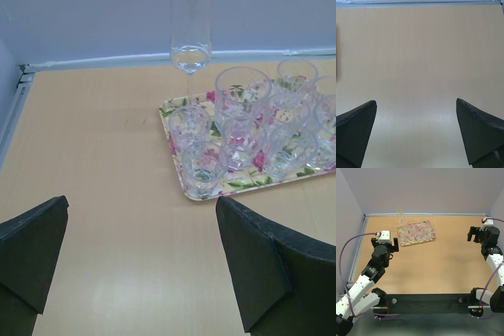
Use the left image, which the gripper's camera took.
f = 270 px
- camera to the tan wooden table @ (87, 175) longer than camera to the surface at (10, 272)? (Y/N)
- Y
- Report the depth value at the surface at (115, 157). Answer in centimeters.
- 47.0 centimeters
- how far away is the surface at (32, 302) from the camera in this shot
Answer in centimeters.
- 10.3 centimeters
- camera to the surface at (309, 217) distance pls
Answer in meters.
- 0.406 meters
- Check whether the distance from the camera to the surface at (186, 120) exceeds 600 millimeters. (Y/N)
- N
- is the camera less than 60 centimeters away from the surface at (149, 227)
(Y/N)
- Y
